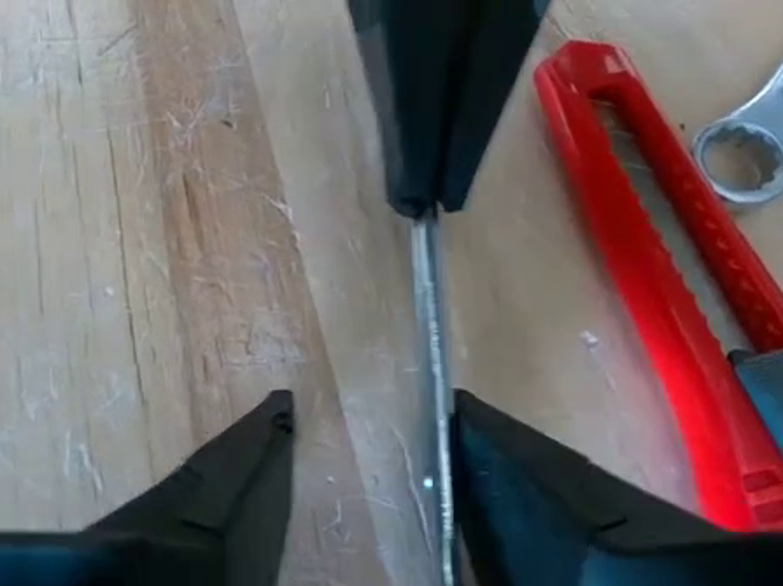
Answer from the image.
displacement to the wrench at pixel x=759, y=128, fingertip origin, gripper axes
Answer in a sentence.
The three-part move needed to put the fingertips on the wrench at pixel x=759, y=128 is 95 mm to the right, 52 mm up and 47 mm forward.
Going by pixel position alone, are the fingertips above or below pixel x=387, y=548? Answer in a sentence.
The fingertips appear above pixel x=387, y=548 in the picture.
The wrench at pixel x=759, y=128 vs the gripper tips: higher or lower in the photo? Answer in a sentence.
The wrench at pixel x=759, y=128 is higher in the photo.
